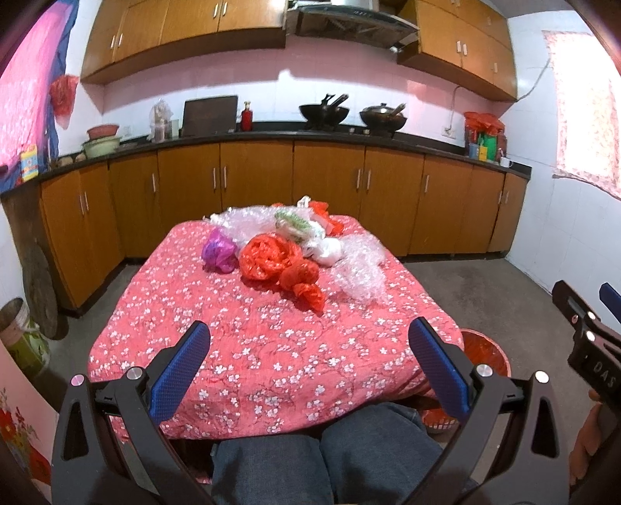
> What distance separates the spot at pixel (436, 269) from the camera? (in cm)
146.1
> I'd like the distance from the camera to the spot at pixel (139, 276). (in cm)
38.1
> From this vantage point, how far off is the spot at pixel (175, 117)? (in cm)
140.2
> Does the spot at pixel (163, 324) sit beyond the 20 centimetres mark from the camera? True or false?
true
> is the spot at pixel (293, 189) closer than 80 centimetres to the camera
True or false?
false
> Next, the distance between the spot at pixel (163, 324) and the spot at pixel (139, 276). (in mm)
169
